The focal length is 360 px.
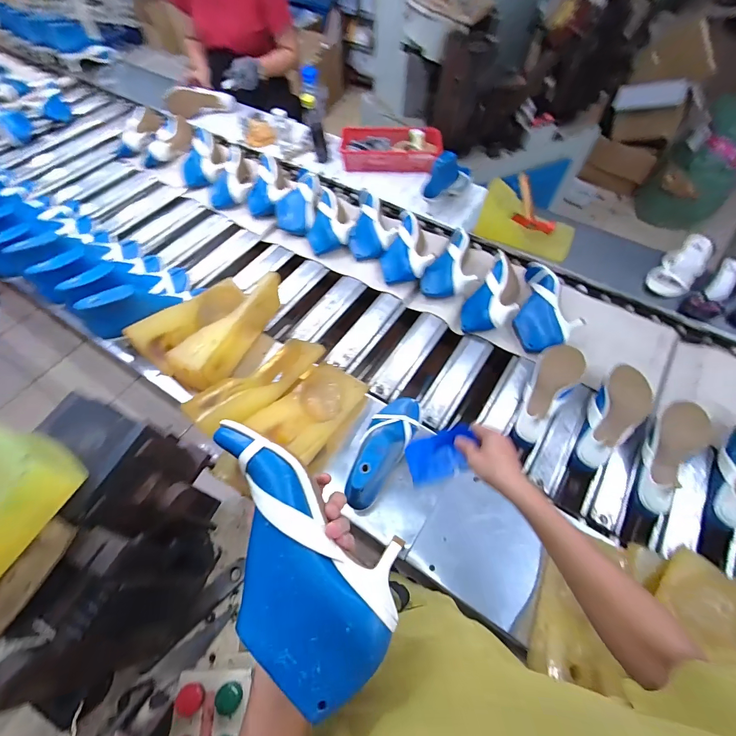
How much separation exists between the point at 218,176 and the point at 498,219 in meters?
0.913

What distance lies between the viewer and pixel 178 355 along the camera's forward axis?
717 mm

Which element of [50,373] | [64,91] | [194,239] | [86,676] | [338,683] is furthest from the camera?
[50,373]

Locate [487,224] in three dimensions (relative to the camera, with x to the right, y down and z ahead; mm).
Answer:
(372, -445, 1108)

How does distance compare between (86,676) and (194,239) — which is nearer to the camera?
(86,676)

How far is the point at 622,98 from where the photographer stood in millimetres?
1732

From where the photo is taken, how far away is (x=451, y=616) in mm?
457

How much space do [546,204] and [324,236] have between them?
41.11 inches

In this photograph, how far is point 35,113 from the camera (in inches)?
53.70

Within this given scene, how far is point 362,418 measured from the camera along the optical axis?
0.787m

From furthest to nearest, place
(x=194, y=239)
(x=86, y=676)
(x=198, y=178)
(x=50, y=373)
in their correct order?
1. (x=50, y=373)
2. (x=198, y=178)
3. (x=194, y=239)
4. (x=86, y=676)

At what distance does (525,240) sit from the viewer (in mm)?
1047

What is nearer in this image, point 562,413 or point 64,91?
point 562,413

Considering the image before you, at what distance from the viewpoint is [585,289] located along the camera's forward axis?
0.985m

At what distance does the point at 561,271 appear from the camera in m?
0.987

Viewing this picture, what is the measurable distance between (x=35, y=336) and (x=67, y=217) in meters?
1.087

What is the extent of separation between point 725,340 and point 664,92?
1.507 metres

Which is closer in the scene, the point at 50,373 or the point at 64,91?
the point at 64,91

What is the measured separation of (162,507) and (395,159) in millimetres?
1154

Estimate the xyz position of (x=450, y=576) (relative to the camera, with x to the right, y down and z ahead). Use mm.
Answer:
(153, 387, 662)

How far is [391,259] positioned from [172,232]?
0.682 metres

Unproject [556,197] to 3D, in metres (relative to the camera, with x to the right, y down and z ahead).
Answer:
(0.807, -0.730, 1.526)

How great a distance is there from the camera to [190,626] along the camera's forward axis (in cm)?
63.6
